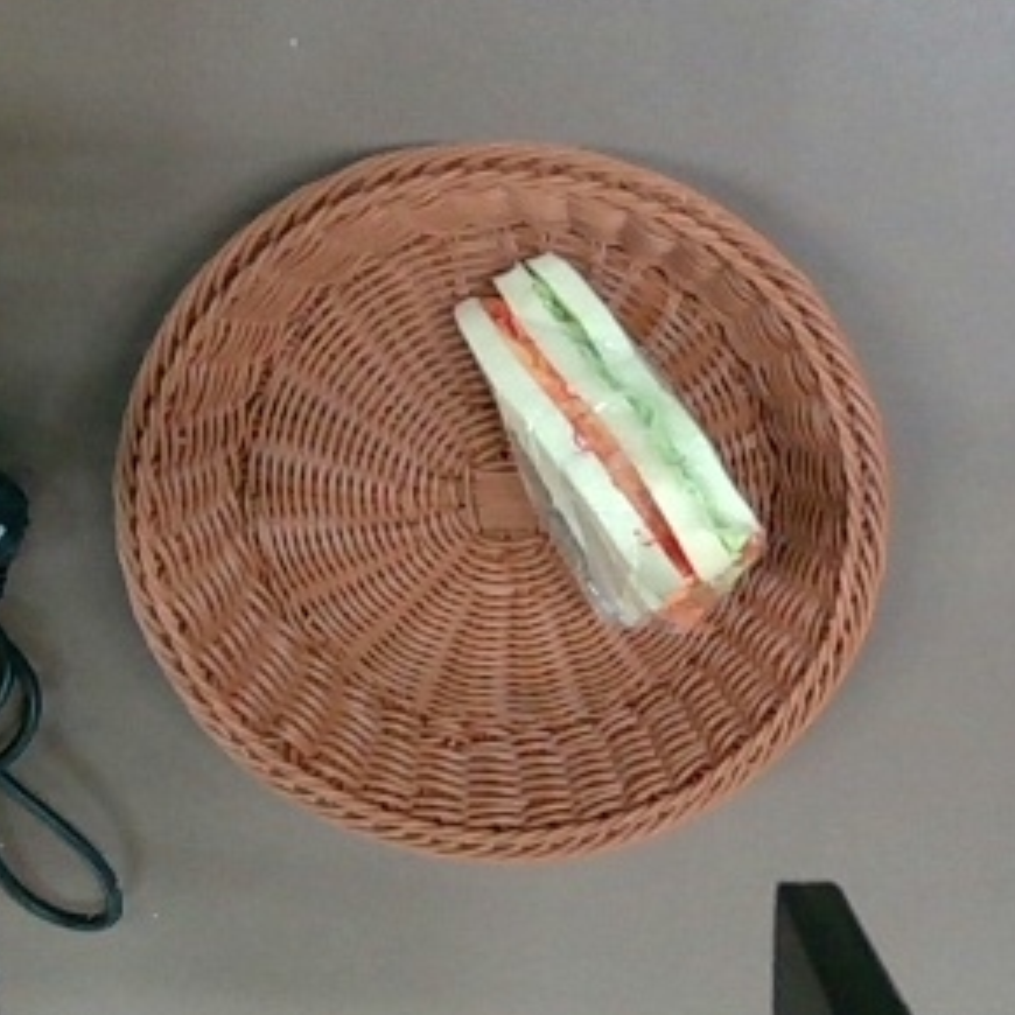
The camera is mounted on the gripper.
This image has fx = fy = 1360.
Identify the one closer to the camera: the sandwich seen at <610, 442> or the round reddish-brown wicker basket seen at <306, 610>. Answer in a sentence. Of the two, the sandwich seen at <610, 442> and the round reddish-brown wicker basket seen at <306, 610>, the one nearest the camera is the sandwich.
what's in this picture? a wrapped sandwich sits in a round brown wicker basket on a grey surface, with a dark looped cable at the left edge and a black piece poking in at the bottom right.
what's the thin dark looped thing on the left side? it looks like a cable or cord.
What's the minimum gripper opening that fits around the round reddish-brown wicker basket seen at <306, 610>? Answer in a sentence. The width across the round reddish-brown wicker basket seen at <306, 610> works out to 292 mm.
